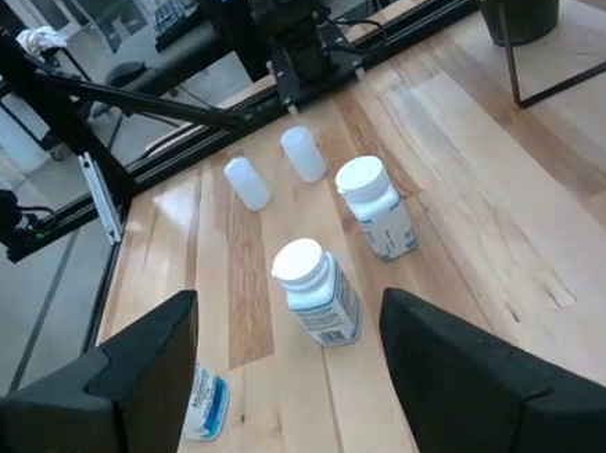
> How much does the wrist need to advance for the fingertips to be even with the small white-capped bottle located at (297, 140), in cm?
41.4
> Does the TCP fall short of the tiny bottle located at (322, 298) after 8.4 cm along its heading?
Yep
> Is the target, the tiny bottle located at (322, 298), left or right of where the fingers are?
right
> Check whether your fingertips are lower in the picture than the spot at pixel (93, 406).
Nope
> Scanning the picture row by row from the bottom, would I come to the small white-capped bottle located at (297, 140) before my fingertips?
Nope
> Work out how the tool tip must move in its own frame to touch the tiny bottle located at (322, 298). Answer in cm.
right 4.3, down 10.3 and forward 19.5
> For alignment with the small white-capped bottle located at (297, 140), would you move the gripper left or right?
right
